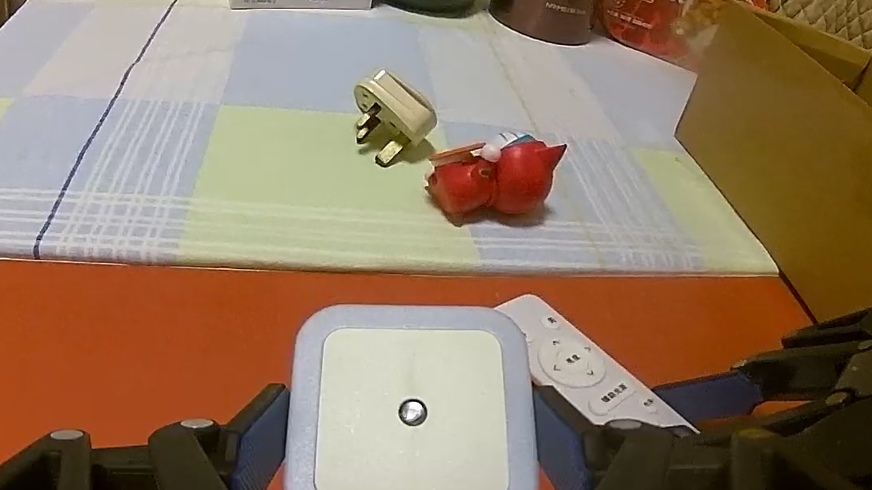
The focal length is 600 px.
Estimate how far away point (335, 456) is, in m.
0.135
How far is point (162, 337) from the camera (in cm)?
23.1
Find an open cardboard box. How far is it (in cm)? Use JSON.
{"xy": [821, 144], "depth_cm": 30.3}
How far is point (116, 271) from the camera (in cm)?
25.0
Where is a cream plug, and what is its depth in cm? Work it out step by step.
Location: (395, 116)
Opposite edges: (356, 83), (416, 147)
Size in the image = sqrt((416 - 356)^2 + (147 - 83)^2) = 88 px
Real size: about 5.2 cm
Distance from the camera = focal length * real size / size in the image = 600 * 5.2 / 88 = 35.5 cm
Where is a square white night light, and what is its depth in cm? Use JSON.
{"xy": [411, 420], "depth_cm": 14.2}
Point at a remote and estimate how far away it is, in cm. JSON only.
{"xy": [577, 364], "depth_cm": 24.3}
